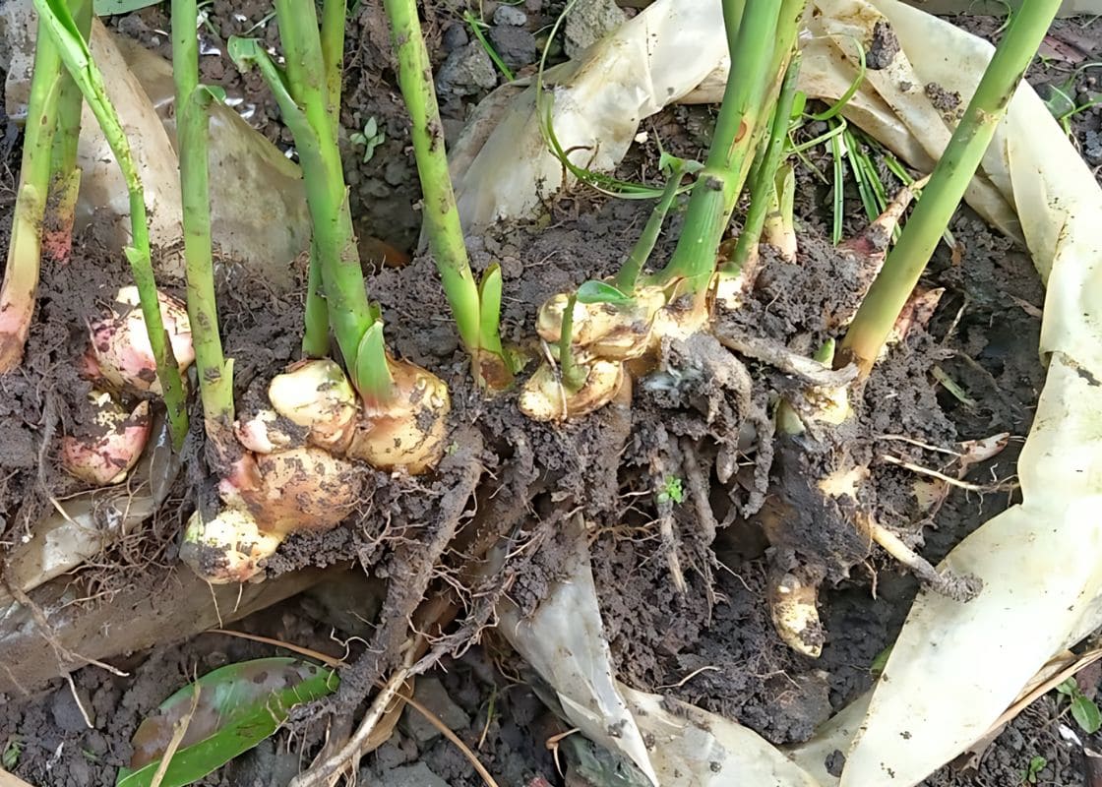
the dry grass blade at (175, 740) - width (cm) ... 0.3
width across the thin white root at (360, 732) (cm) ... 0.4
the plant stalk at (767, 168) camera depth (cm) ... 34.1
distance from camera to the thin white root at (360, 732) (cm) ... 37.8
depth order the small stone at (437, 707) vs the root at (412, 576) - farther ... small stone
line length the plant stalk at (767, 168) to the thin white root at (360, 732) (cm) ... 20.2
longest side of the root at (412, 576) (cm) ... 8.7
